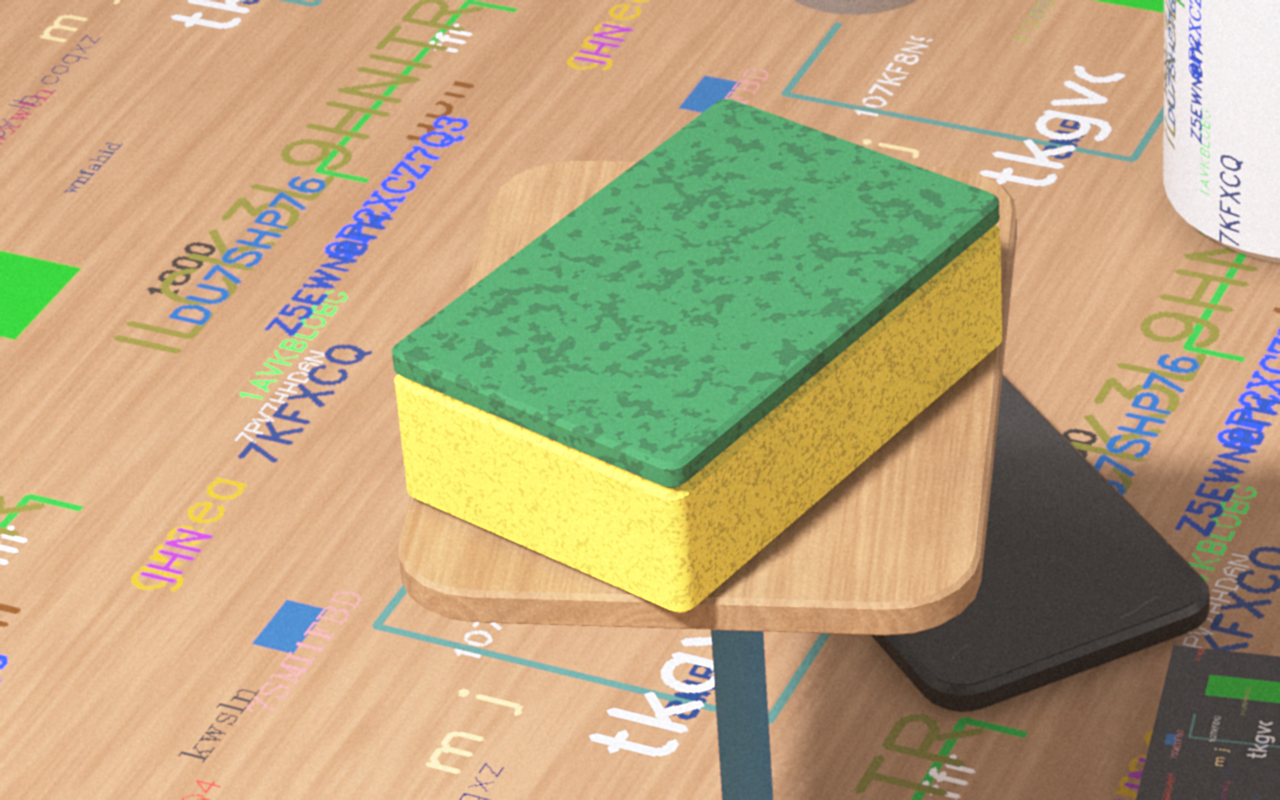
Input: Which lies at a shorter distance from the camera: the sponge at x=700, y=351 or pixel x=635, y=153?
Output: sponge at x=700, y=351
Input: Which lies at a shorter distance from the camera: pixel x=613, y=29 or pixel x=1064, y=590?
Output: pixel x=1064, y=590
Input: Which lies at a shorter distance from the camera: pixel x=1011, y=364 or pixel x=949, y=382?
Output: pixel x=949, y=382
Input: What's the range from the camera to pixel x=791, y=677, in inches? Roughly is fine. Leave out the unit.
Output: 44
Input: Estimate the distance between the camera and pixel x=220, y=777. Answer in inches. Roughly is fine. Leave out the unit.
Output: 44
Input: In three-dimensional space, how far apart are pixel x=220, y=777 and the sponge at x=700, y=351, in inches? Roughly is fine. Leave out the unit.
Output: 11
Input: What is the direct line distance between pixel x=1064, y=590 and pixel x=791, y=677, in inches? Roughly is fine. Leave out the unit.
Output: 3
